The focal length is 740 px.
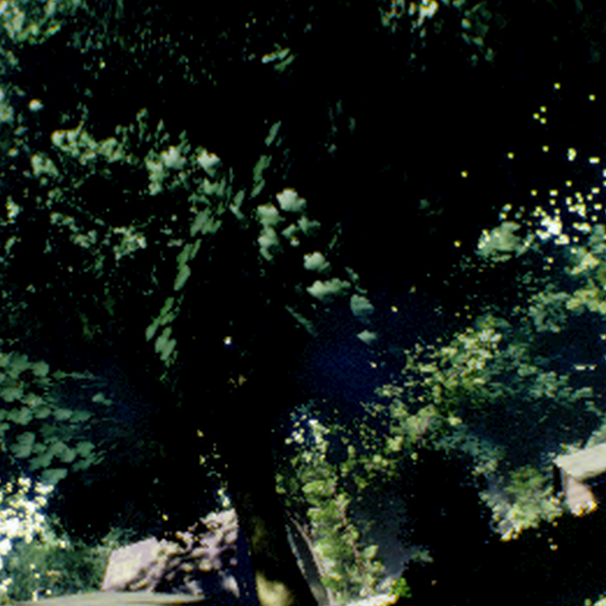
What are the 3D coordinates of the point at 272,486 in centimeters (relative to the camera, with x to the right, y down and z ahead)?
(-110, 606, 2353)

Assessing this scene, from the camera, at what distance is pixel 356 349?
50.1ft

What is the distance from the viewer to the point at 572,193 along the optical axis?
24965 millimetres

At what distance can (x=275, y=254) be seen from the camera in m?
13.9

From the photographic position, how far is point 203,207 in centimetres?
1433

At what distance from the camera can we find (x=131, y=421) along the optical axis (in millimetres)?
19050

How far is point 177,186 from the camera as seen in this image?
14414mm

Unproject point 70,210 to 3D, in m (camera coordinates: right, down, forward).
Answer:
(-4.69, -1.76, 14.64)

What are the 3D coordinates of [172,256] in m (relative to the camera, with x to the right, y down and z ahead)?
(-2.75, -0.85, 15.17)

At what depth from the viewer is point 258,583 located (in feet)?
73.6

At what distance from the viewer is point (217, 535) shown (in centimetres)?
5545

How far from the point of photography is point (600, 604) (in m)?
15.2
